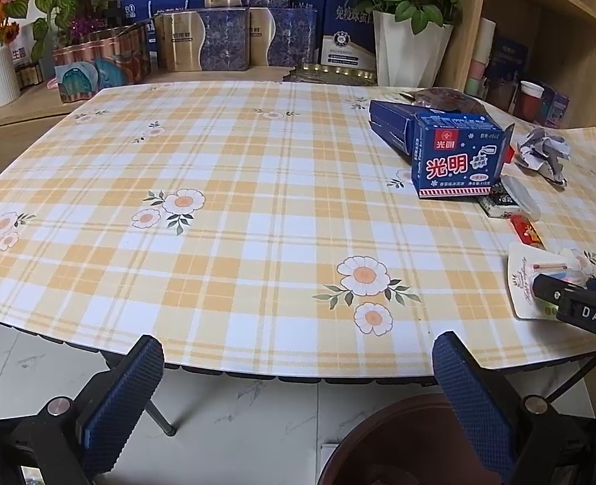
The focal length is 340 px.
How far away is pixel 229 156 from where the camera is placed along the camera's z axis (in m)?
0.359

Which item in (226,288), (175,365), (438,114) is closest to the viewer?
(175,365)

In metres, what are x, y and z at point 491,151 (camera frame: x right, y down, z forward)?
(0.188, -0.087, 0.277)

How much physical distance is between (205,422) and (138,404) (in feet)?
1.991

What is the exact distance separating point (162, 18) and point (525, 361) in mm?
962

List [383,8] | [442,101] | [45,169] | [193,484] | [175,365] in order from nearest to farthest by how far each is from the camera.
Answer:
1. [175,365]
2. [45,169]
3. [442,101]
4. [193,484]
5. [383,8]

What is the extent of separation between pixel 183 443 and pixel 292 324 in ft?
1.742

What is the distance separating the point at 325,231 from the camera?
0.277 m

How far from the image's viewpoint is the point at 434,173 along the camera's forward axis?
11.87 inches

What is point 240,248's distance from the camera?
255mm

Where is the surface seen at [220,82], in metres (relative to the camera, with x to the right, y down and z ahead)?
(-0.146, -0.303, 0.570)

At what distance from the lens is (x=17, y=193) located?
293 mm

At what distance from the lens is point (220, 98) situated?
0.503 metres

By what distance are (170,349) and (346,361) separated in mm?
107

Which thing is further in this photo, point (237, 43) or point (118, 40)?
point (237, 43)

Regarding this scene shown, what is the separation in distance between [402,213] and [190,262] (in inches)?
7.63

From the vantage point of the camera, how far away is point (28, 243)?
238mm

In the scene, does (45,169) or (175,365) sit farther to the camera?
(45,169)

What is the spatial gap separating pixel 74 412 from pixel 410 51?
0.730 metres

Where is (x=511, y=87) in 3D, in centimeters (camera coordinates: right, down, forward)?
(53.3, -38.4, 64.3)

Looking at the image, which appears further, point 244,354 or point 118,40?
point 118,40

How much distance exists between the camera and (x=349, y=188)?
0.327 m

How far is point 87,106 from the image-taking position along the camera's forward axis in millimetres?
494
